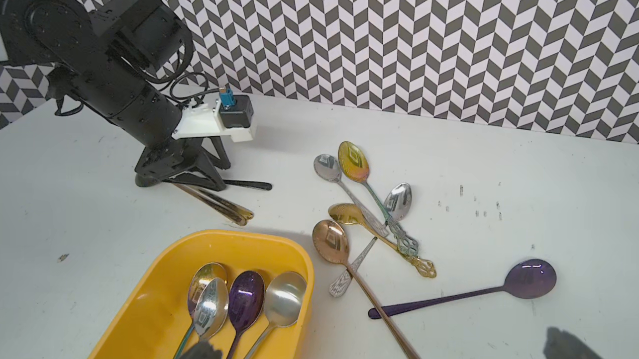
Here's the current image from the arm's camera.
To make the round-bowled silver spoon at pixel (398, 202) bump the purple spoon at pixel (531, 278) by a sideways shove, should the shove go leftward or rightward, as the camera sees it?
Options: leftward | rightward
rightward

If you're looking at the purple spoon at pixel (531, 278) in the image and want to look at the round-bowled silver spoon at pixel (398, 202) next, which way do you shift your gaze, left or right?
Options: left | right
left

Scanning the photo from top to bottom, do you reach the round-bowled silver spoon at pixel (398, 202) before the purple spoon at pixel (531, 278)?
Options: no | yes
yes

